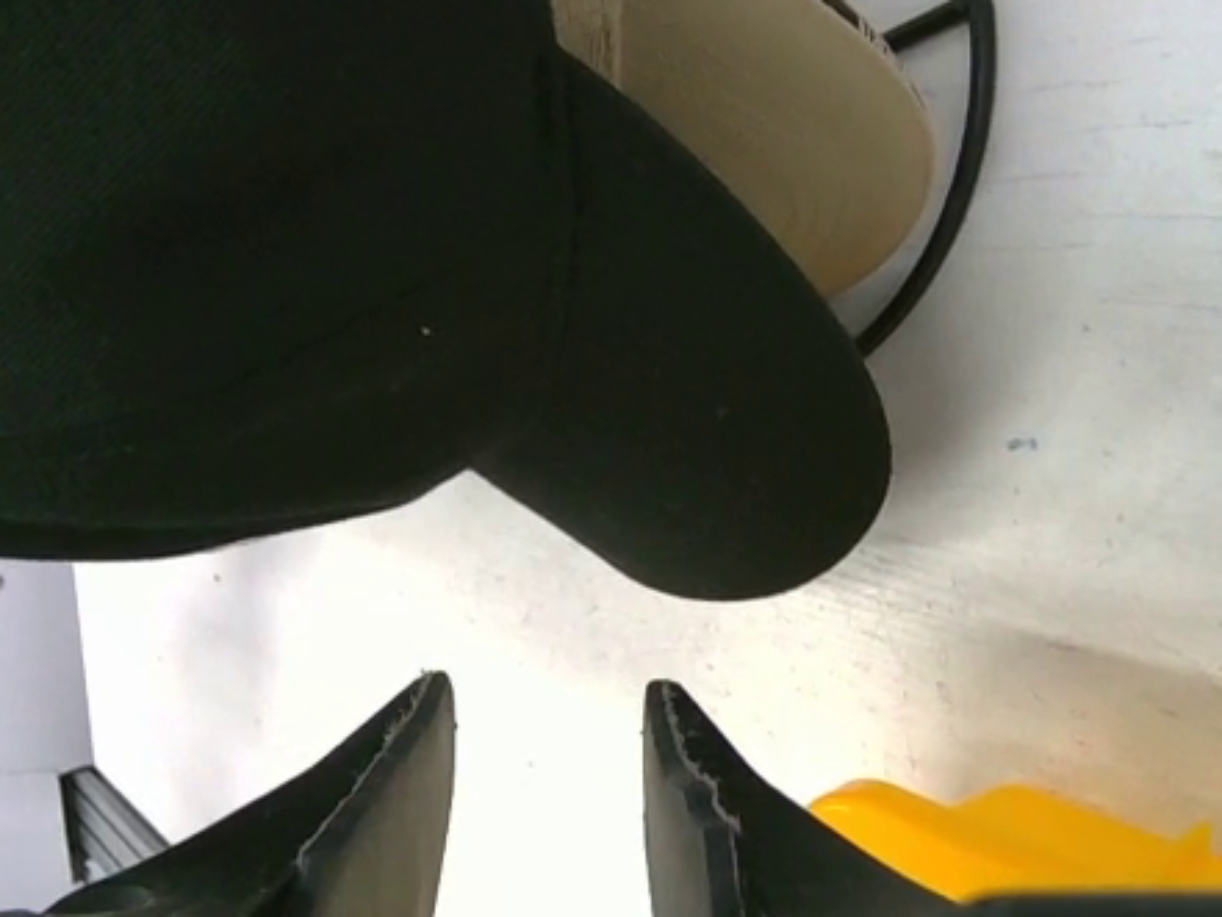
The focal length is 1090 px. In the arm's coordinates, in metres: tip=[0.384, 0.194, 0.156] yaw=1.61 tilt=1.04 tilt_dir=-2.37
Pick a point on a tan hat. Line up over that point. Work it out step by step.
Tan hat: pixel (685, 6)
Spot straight below the gripper: (1035, 583)
Offset right in the picture ≈ -0.004 m
Offset up in the picture ≈ 0.096 m
Picture right, in the arm's axes = (cos(yaw), sin(yaw)) = (cos(1.61), sin(1.61)) = (-0.039, 0.999)
Picture up, in the arm's axes = (-sin(yaw), cos(yaw)) = (-0.999, -0.039)
Move = offset right * picture right + offset up * picture up = -0.004 * (-0.039, 0.999) + 0.096 * (-0.999, -0.039) = (-0.096, -0.008) m
Target = tip + move = (0.384, 0.194) + (-0.096, -0.008) = (0.288, 0.186) m
Distance to move = sqrt((-0.096)^2 + (-0.008)^2) = 0.096 m
Lined up before moving (within 0.02 m)? 0.096 >= 0.02, so no
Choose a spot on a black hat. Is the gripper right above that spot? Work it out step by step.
Black hat: pixel (137, 234)
Spot straight below the gripper: (1035, 583)
Offset right in the picture ≈ -0.015 m
Offset up in the picture ≈ 0.060 m
Picture right, in the arm's axes = (cos(yaw), sin(yaw)) = (cos(1.61), sin(1.61)) = (-0.039, 0.999)
Picture up, in the arm's axes = (-sin(yaw), cos(yaw)) = (-0.999, -0.039)
Move = offset right * picture right + offset up * picture up = -0.015 * (-0.039, 0.999) + 0.060 * (-0.999, -0.039) = (-0.059, -0.017) m
Target = tip + move = (0.384, 0.194) + (-0.059, -0.017) = (0.325, 0.177) m
Distance to move = sqrt((-0.059)^2 + (-0.017)^2) = 0.061 m
Lined up (within 0.02 m)? 0.061 >= 0.02, so no
